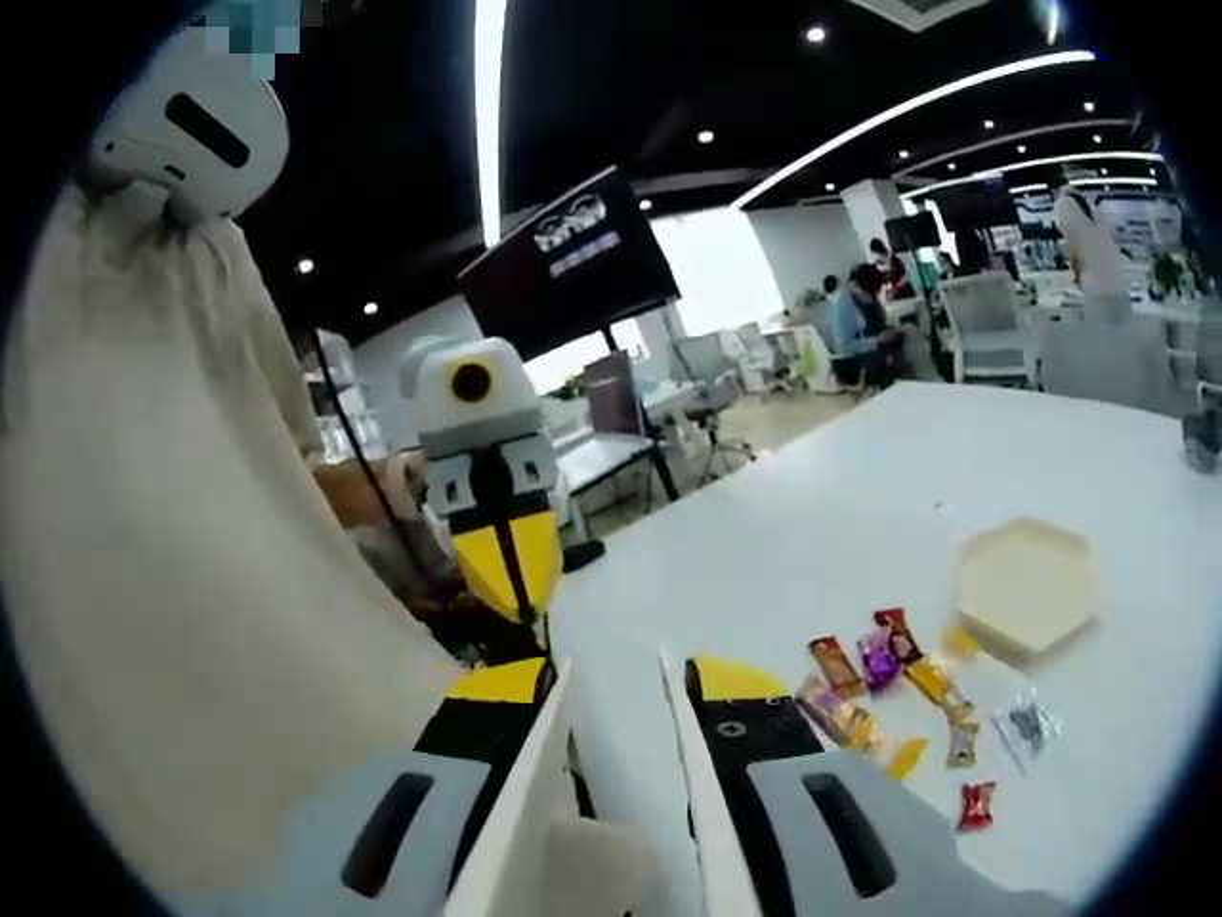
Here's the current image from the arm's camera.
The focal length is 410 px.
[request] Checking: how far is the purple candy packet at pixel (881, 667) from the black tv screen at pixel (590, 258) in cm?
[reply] The 3D distance between the purple candy packet at pixel (881, 667) and the black tv screen at pixel (590, 258) comes to 94.0 cm.
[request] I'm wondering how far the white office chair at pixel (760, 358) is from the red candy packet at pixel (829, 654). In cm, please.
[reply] The red candy packet at pixel (829, 654) and the white office chair at pixel (760, 358) sit about 451.4 cm from each other.
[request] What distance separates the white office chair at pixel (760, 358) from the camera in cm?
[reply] From where the picture was taken, the white office chair at pixel (760, 358) is about 434.8 cm away.
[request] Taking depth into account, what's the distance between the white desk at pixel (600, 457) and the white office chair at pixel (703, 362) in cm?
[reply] From the white desk at pixel (600, 457) to the white office chair at pixel (703, 362) it is 234.8 cm.
